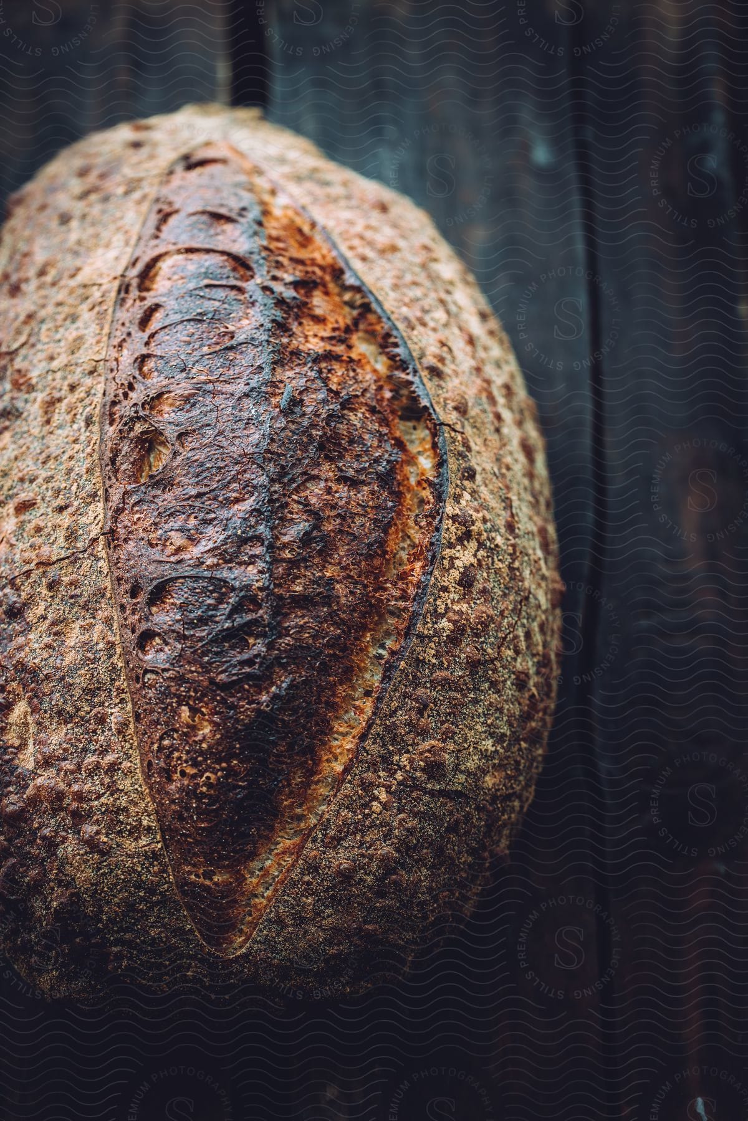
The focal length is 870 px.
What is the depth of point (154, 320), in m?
0.227
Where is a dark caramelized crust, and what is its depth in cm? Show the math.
Position in the image: (258, 525)
Edge pixels: (247, 940), (252, 166)
Size in pixels = sqrt((252 - 247)**2 + (940 - 166)**2) = 774 px
Actual size ~ 19.0 cm
Distance from the camera = focal length * actual size / size in pixels = 870 * 19.0 / 774 = 21.4 cm
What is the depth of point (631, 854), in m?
0.290
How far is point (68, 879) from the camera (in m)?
0.210
